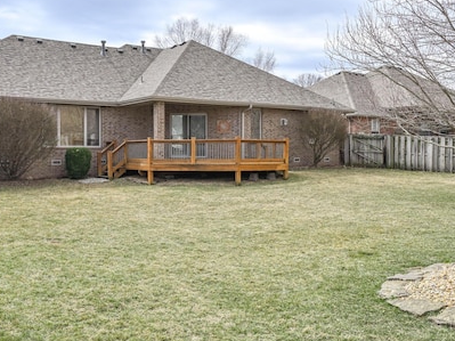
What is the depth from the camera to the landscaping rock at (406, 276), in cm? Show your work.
Opposite edges: (387, 279), (424, 270)
True span across the line of sight ≈ 39.5 cm
Apparent span = sqrt((424 - 387)^2 + (279 - 270)^2) = 38 px
Focal length ≈ 450 px
Distance from the camera = focal length * true span / apparent span = 450 * 39.5 / 38 = 467.8 cm
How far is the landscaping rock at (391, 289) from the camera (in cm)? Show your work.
Opposite edges: (378, 293), (407, 293)
True span across the line of sight ≈ 27.5 cm
Apparent span = 407 - 378 = 29 px
Distance from the camera = focal length * true span / apparent span = 450 * 27.5 / 29 = 426.7 cm
